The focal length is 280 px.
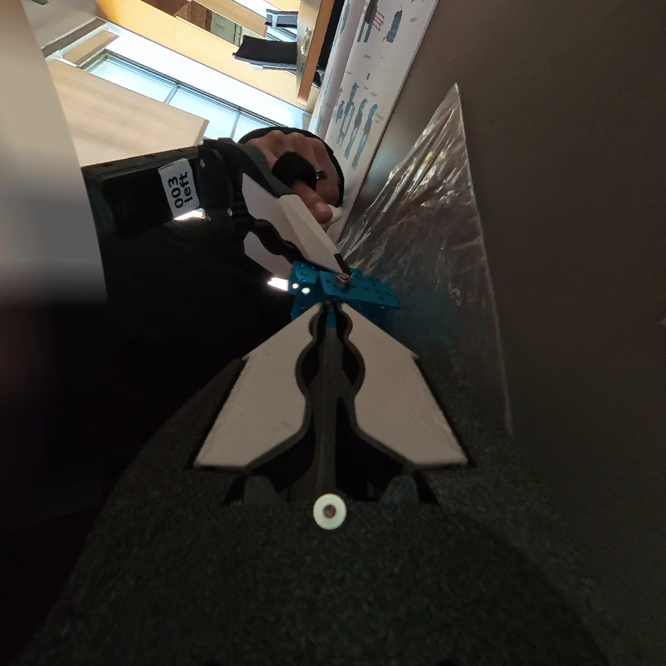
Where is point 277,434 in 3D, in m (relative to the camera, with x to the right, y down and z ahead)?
(-0.014, 0.025, 0.070)

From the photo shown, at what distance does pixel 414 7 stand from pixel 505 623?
0.332 meters

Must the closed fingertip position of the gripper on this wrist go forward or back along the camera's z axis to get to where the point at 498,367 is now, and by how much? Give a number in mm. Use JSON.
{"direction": "back", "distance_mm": 53}

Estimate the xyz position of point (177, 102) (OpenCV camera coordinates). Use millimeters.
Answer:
(-1882, -2778, 3373)

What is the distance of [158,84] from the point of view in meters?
3.373

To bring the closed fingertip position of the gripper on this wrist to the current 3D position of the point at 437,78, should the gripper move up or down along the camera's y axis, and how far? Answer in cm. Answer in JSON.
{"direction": "up", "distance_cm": 13.7}

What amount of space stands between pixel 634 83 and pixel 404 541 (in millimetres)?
128

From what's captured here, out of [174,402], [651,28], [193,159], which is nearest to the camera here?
[651,28]

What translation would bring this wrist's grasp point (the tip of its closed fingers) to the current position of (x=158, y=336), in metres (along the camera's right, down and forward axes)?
(-0.200, 0.019, 0.169)

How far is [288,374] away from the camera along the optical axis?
89 millimetres

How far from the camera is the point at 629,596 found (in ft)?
0.201

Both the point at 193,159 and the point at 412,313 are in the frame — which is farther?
the point at 193,159

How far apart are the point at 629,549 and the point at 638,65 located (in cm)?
12.2

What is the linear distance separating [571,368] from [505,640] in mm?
68

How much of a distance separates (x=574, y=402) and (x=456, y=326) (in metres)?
0.051

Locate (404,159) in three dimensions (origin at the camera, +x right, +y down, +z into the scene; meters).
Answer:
(0.048, -0.117, 0.188)

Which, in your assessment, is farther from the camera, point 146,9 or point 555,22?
point 146,9

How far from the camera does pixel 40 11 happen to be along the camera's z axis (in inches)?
101.60

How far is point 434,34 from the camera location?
177 mm

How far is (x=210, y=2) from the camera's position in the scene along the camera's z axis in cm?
403.1

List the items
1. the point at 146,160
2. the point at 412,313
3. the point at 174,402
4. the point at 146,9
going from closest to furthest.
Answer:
the point at 412,313 → the point at 146,160 → the point at 174,402 → the point at 146,9

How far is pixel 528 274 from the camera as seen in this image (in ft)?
0.311

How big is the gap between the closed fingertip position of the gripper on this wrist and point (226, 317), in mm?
254

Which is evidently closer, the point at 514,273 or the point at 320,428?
the point at 514,273

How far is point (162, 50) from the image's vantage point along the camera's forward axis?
3.313m

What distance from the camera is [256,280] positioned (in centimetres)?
41.8

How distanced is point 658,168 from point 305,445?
4.37 inches
